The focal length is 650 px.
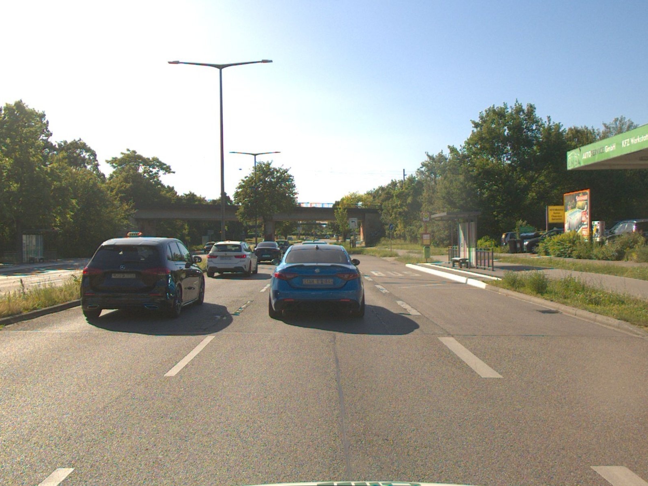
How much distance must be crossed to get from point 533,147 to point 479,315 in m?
52.4

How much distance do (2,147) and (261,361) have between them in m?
49.2

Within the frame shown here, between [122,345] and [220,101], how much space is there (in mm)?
32635

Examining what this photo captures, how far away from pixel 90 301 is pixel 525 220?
5178 centimetres

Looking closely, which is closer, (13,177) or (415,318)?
(415,318)

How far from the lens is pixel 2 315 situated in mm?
12019

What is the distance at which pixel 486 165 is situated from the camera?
195ft

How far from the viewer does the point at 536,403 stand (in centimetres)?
639

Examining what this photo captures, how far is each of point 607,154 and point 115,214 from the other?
55736 millimetres

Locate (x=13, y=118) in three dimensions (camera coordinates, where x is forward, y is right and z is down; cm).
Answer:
(5606, -2643, -1008)

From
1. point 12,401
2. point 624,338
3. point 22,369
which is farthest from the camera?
point 624,338

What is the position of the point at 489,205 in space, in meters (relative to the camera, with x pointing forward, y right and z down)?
(60.08, 15.31, -3.32)

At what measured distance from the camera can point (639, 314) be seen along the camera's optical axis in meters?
12.3

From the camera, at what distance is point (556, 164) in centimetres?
5906

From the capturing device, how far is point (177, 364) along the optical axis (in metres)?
8.22

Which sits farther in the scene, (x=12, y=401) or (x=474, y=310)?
(x=474, y=310)

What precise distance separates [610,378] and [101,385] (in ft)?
18.7

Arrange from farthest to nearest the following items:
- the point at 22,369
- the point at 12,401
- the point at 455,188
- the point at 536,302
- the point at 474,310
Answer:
the point at 455,188 > the point at 536,302 > the point at 474,310 > the point at 22,369 > the point at 12,401

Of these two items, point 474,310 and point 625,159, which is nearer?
point 474,310

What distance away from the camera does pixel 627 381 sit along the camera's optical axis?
24.4 ft

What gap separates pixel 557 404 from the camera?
6.31 metres

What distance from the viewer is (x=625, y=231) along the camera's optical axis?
31.3m

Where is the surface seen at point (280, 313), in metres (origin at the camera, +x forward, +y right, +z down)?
(11.97, -0.79, 1.23)
